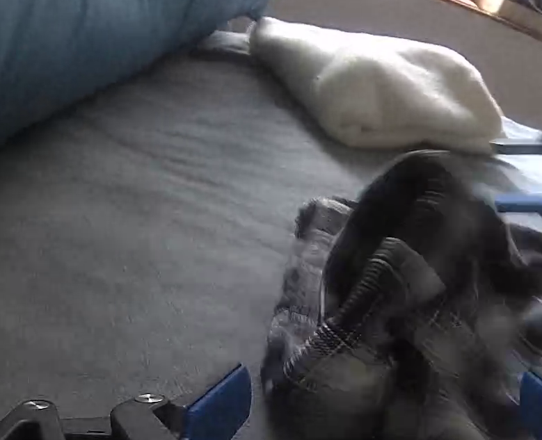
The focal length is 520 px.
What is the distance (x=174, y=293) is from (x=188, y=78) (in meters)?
0.325

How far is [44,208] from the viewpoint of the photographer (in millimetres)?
263

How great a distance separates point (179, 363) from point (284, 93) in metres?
0.389

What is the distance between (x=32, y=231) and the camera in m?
0.243

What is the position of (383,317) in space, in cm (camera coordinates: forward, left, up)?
(14.7, -3.2, -2.8)

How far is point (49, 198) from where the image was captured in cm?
27.2

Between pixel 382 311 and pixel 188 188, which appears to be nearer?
pixel 382 311

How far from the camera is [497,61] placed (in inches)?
50.64

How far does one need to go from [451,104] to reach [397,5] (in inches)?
35.41

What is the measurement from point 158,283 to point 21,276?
0.213 feet

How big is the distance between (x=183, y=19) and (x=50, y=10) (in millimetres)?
189

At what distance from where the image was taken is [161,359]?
19.7 cm

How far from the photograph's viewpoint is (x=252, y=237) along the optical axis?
11.29 inches

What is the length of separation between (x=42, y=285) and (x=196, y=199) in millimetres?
116

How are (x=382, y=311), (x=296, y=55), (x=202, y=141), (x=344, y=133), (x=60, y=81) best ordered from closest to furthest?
(x=382, y=311)
(x=60, y=81)
(x=202, y=141)
(x=344, y=133)
(x=296, y=55)

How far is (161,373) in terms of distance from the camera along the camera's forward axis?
19.0cm

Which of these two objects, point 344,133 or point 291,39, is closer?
point 344,133

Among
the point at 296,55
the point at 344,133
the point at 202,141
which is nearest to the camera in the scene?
the point at 202,141

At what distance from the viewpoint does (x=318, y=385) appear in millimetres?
142

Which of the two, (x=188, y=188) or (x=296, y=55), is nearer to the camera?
(x=188, y=188)

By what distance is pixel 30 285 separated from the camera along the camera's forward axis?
212mm

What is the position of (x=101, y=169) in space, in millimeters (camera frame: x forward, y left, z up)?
(312, 106, 31)

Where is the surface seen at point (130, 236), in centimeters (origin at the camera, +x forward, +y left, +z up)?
(26.1, 7.2, -0.8)
